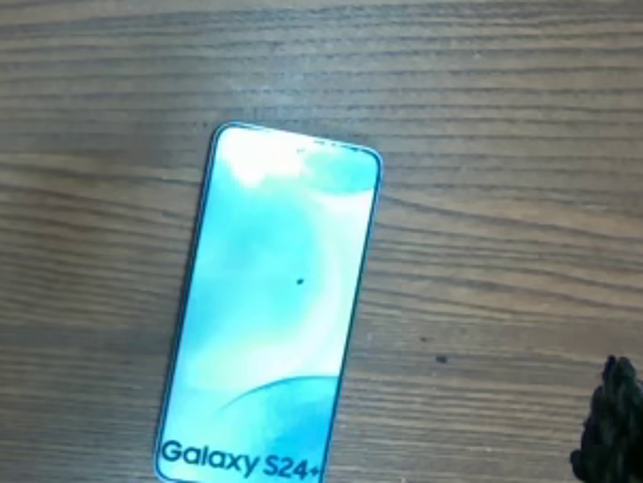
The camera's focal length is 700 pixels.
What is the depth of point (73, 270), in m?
0.299
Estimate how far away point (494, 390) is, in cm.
32.4
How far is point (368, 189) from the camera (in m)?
0.304
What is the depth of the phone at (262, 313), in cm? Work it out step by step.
True size ≈ 7.5 cm
Opposite edges: (184, 298), (352, 330)
Size in pixels = √((352 − 184)² + (330 − 298)²) = 171 px
Depth = focal length × true size ÷ size in pixels = 700 × 7.5 ÷ 171 = 30.7 cm
